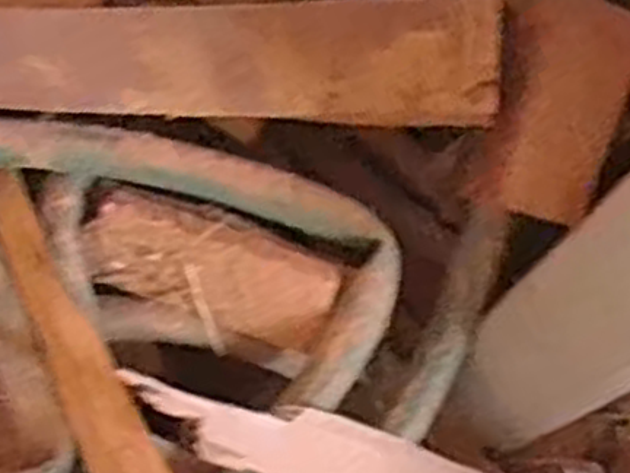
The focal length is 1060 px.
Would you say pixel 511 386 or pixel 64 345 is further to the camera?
pixel 511 386

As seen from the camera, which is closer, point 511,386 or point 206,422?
point 206,422

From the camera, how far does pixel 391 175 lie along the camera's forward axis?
1.627ft

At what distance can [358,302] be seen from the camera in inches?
15.41

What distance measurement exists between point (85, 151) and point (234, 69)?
6.9 centimetres

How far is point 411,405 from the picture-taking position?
410mm

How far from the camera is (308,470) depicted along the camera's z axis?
361 millimetres

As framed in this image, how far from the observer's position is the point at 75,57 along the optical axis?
380mm

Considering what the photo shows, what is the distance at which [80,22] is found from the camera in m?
0.38

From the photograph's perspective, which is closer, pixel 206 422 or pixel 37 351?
pixel 206 422

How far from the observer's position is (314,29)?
375mm

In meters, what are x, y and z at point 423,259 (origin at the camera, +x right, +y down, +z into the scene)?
(0.049, 0.011, 0.493)

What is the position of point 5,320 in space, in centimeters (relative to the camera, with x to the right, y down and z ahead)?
(-11.6, 3.1, 38.7)

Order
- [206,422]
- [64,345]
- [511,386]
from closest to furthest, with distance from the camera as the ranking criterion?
[206,422] < [64,345] < [511,386]

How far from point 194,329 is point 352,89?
11.1 centimetres

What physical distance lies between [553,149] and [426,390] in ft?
0.33

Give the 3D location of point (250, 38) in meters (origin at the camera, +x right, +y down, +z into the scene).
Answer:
(-0.023, -0.069, 0.375)

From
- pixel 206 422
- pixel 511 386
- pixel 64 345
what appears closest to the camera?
pixel 206 422

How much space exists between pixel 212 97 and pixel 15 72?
74 millimetres

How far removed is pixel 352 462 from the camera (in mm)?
378

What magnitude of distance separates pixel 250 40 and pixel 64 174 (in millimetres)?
93

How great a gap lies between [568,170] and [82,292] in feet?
0.59

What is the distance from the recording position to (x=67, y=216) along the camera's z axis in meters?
0.40
